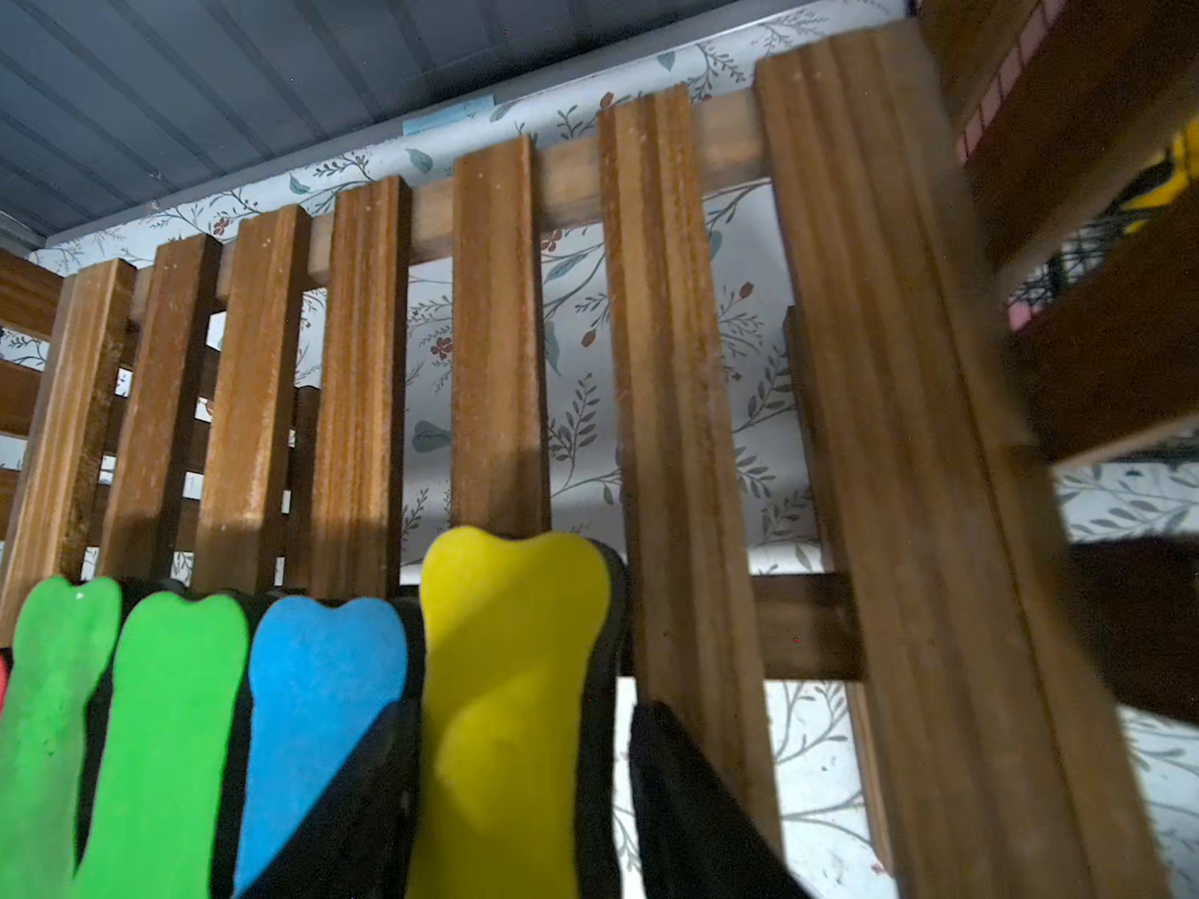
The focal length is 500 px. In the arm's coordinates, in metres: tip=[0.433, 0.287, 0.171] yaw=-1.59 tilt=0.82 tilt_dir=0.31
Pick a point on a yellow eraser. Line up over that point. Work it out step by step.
Yellow eraser: pixel (503, 700)
Spot straight below the gripper: (533, 728)
Error right in the picture: about 0.000 m
Error up in the picture: about 0.006 m
Picture right, in the arm's axes = (cos(yaw), sin(yaw)) = (cos(-1.59), sin(-1.59)) = (-0.019, -1.000)
Picture up, in the arm's axes = (-sin(yaw), cos(yaw)) = (1.000, -0.019)
Move = error right * picture right + error up * picture up = 0.000 * (-0.019, -1.000) + 0.006 * (1.000, -0.019) = (0.006, 0.000) m
Goal = tip + move = (0.433, 0.287) + (0.006, 0.000) = (0.439, 0.287) m
Length of the move = sqrt(0.006^2 + 0.000^2) = 0.006 m
Lined up to begin with (within 0.02 m)? 0.006 < 0.02, so yes
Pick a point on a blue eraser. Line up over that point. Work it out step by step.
Blue eraser: pixel (317, 700)
Spot straight below the gripper: (533, 728)
Error right in the picture: about -0.043 m
Error up in the picture: about 0.003 m
Picture right, in the arm's axes = (cos(yaw), sin(yaw)) = (cos(-1.59), sin(-1.59)) = (-0.019, -1.000)
Picture up, in the arm's axes = (-sin(yaw), cos(yaw)) = (1.000, -0.019)
Move = error right * picture right + error up * picture up = -0.043 * (-0.019, -1.000) + 0.003 * (1.000, -0.019) = (0.004, 0.043) m
Goal = tip + move = (0.433, 0.287) + (0.004, 0.043) = (0.437, 0.330) m
Length of the move = sqrt(0.004^2 + 0.043^2) = 0.043 m
Lined up to begin with (within 0.02 m)? 0.043 >= 0.02, so no
